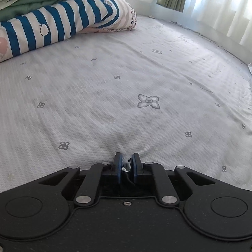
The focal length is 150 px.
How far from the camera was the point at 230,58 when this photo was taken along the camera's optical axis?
769 mm

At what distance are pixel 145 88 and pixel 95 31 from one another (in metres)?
0.348

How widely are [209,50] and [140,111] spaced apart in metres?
0.805

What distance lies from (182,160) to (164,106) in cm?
9.9

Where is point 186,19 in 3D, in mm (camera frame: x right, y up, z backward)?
(569, 1001, -1021)

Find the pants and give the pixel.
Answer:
(127, 167)

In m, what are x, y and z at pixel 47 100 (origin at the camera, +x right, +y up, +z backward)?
(-0.120, 0.039, -0.199)

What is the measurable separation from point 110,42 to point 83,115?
0.313 meters

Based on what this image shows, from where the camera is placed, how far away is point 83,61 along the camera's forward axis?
11.28 inches

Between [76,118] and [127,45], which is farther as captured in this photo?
[127,45]

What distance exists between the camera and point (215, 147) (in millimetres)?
204

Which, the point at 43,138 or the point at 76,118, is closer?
the point at 43,138

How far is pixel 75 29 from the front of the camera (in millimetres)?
360

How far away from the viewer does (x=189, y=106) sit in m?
0.257

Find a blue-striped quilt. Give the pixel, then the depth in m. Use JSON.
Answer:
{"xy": [45, 31], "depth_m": 0.286}

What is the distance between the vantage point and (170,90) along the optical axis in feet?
0.912

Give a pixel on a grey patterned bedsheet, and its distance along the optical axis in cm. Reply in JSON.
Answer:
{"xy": [128, 86], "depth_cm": 25.7}

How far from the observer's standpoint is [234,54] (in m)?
0.893

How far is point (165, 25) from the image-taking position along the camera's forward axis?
870mm
